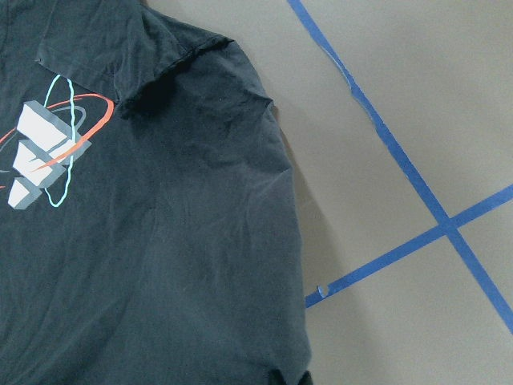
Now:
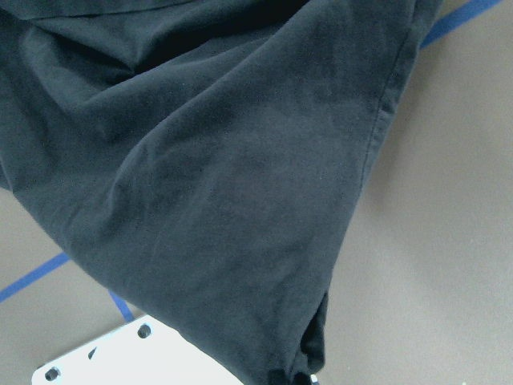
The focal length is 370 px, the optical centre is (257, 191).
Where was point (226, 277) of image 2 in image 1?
out of view
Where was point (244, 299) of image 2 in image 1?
out of view
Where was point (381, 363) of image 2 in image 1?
out of view
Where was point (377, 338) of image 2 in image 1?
out of view
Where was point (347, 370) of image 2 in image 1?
out of view
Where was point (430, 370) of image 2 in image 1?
out of view
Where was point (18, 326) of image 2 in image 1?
out of view
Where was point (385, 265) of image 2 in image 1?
out of view
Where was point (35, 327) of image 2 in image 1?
out of view
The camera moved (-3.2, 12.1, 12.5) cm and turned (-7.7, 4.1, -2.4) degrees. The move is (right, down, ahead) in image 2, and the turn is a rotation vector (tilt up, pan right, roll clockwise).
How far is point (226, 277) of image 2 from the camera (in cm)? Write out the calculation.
Match in image 1: out of view, so can't triangulate
Estimated depth ≈ 19.0 cm
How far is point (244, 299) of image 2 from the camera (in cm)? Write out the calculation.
Match in image 1: out of view, so can't triangulate
Estimated depth ≈ 18.1 cm
